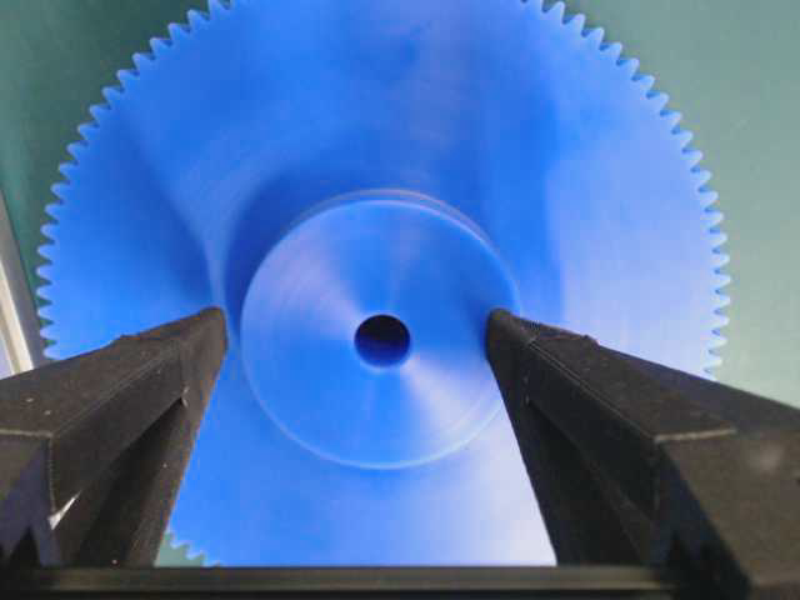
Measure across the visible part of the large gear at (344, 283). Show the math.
Real size ~ 14.6 cm
Edges: (46, 283), (725, 283)
Size in pixels = 725 - 46 = 679 px
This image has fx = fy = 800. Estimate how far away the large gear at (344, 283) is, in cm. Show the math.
Depth = focal length * real size / size in pixels = 800 * 14.6 / 679 = 17.2 cm
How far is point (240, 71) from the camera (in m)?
0.16
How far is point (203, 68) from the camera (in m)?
0.16
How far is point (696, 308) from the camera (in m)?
0.17
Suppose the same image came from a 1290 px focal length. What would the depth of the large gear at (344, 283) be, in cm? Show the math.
Depth = focal length * real size / size in pixels = 1290 * 14.6 / 679 = 27.7 cm
